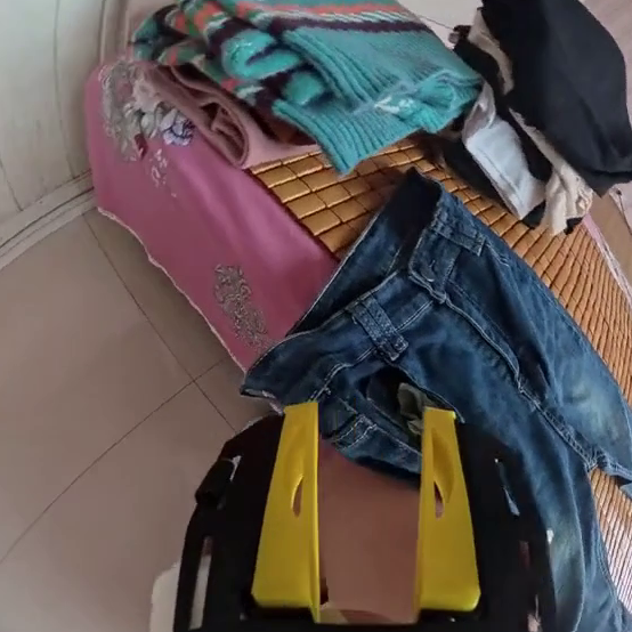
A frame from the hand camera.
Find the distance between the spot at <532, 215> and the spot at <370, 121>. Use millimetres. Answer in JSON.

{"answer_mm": 454}

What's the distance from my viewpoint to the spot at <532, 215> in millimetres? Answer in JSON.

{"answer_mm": 588}

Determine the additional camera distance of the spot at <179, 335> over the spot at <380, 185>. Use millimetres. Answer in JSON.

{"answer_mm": 452}

